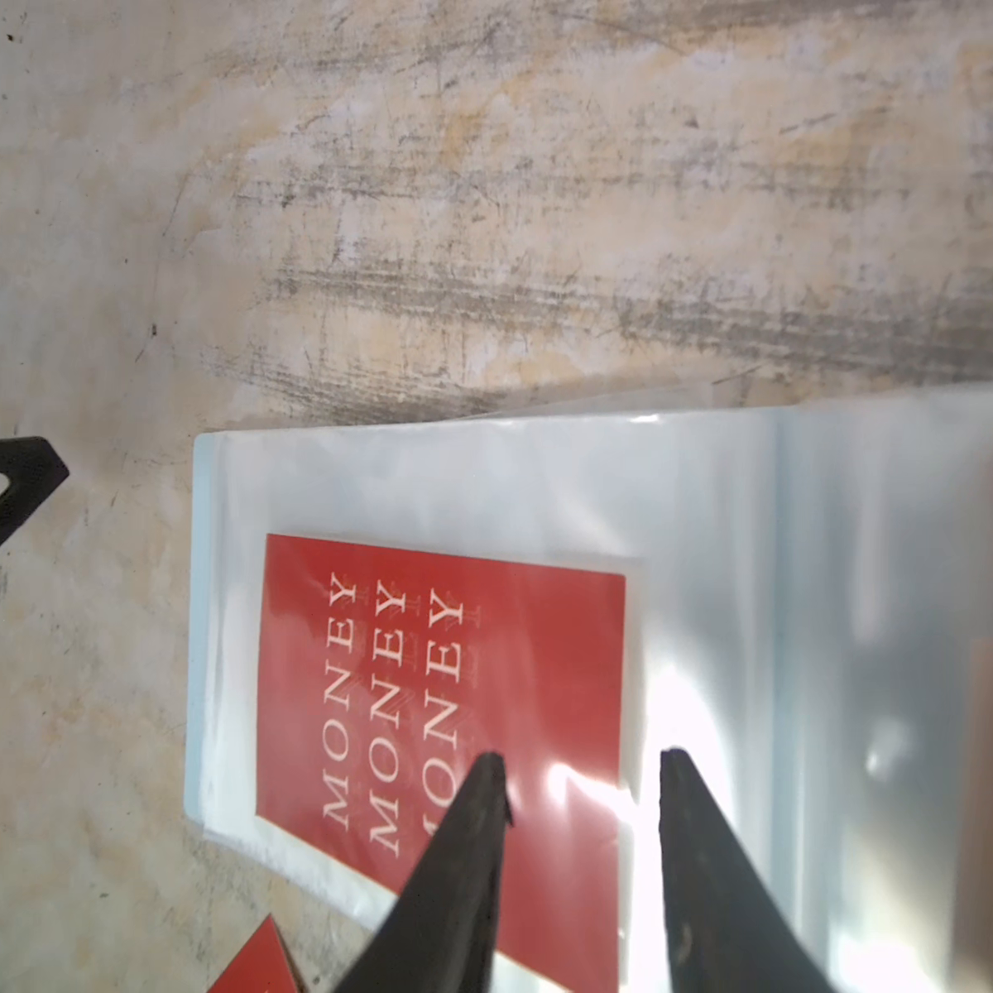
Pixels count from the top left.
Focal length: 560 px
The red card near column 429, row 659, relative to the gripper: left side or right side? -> left
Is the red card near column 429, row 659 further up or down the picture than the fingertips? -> up
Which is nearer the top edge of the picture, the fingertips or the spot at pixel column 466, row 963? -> the fingertips
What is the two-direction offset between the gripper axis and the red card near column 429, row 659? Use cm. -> 4.4 cm left, 2.7 cm down
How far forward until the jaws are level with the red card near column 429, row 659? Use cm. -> 5.8 cm
